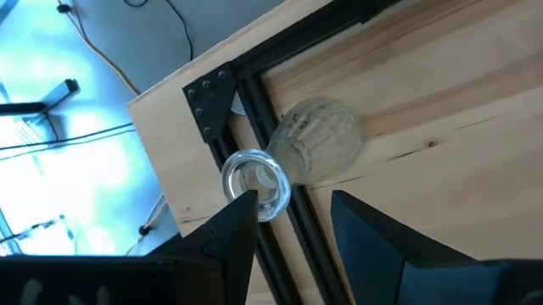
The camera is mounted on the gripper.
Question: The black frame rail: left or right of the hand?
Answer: left

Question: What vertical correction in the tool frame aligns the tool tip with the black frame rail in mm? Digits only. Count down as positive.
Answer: -37

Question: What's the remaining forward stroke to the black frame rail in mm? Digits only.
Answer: 165

